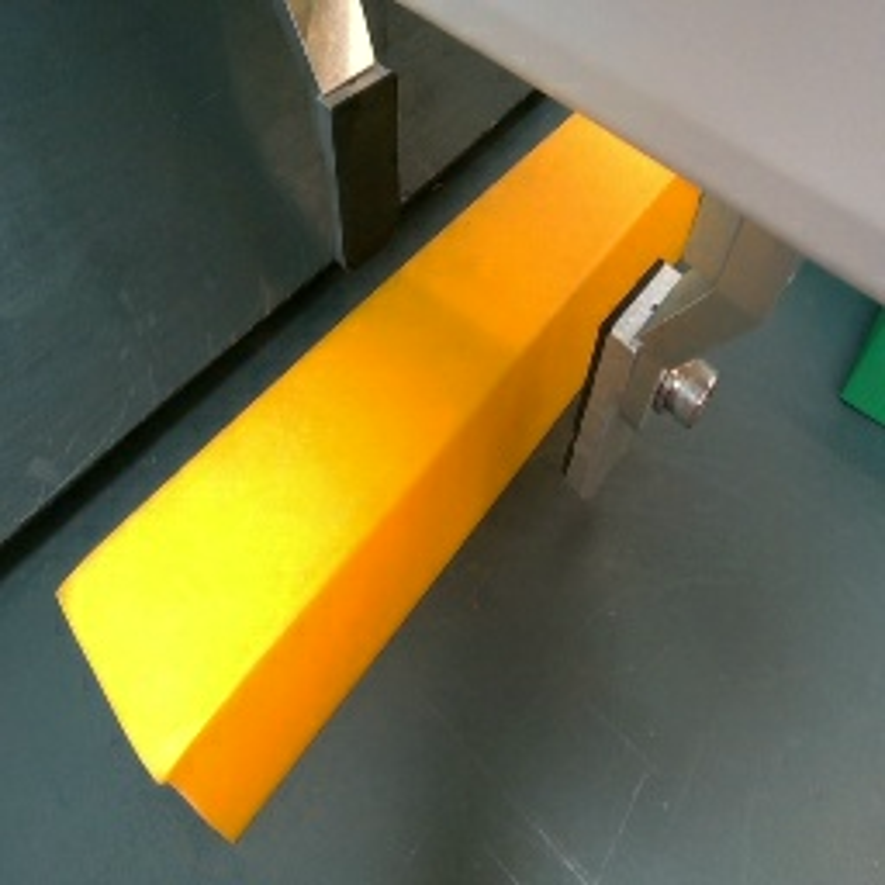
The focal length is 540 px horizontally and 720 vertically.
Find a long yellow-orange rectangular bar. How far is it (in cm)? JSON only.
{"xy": [226, 620], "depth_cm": 9.3}
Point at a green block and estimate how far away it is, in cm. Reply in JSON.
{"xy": [865, 388], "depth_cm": 15.1}
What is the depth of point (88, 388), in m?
0.145
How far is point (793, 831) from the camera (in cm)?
10.6
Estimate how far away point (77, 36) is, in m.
0.145
